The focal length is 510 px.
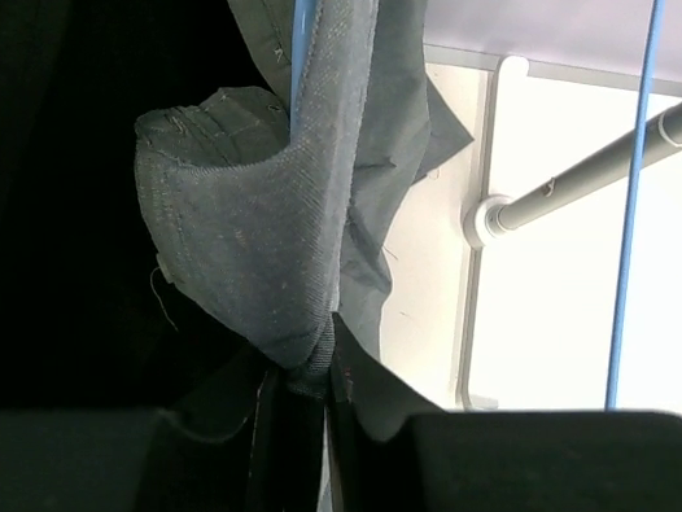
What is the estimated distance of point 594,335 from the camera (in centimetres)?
52.1

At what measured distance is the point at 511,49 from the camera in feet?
1.843

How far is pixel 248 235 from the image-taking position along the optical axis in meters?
0.099

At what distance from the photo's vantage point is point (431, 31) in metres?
0.546

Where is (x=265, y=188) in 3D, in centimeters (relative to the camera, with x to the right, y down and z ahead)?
(-1.4, -1.3, 9.3)

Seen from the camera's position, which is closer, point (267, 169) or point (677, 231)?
point (267, 169)

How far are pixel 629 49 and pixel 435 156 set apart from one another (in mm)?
237

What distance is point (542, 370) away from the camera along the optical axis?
1.663 feet

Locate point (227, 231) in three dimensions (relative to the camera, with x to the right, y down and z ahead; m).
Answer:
(-0.023, -0.005, 0.100)

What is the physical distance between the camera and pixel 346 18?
93 millimetres

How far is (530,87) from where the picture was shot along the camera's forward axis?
1.851 feet

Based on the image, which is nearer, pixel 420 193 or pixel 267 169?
pixel 267 169

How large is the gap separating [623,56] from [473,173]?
21.0 centimetres

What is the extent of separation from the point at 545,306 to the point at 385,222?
219 mm

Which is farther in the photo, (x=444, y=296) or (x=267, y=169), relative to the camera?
(x=444, y=296)

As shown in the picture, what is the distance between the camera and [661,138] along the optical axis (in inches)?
10.86

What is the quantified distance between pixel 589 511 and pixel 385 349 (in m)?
0.465

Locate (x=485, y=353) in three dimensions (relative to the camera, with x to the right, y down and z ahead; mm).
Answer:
(136, 92, 484)

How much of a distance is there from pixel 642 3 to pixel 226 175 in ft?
1.747

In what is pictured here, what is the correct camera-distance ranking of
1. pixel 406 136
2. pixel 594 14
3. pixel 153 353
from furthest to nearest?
pixel 594 14, pixel 406 136, pixel 153 353

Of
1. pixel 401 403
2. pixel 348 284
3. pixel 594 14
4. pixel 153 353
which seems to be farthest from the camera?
pixel 594 14

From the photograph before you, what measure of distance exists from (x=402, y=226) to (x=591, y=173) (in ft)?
0.672

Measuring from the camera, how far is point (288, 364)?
0.359ft
